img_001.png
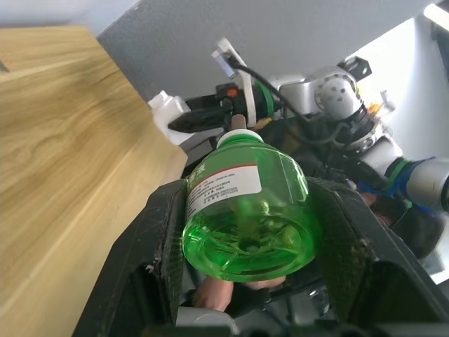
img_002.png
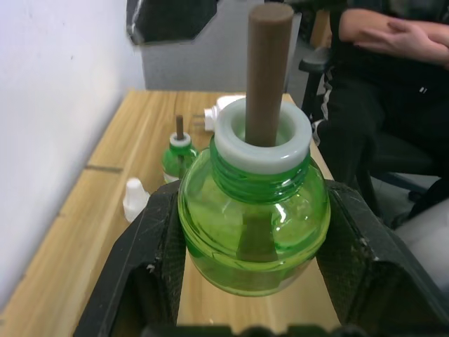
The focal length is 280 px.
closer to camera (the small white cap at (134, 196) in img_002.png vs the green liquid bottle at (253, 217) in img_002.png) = the green liquid bottle
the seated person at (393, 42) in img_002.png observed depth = 72.4 centimeters
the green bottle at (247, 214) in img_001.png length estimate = 5.8 centimeters
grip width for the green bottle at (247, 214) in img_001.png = 3.4 centimeters
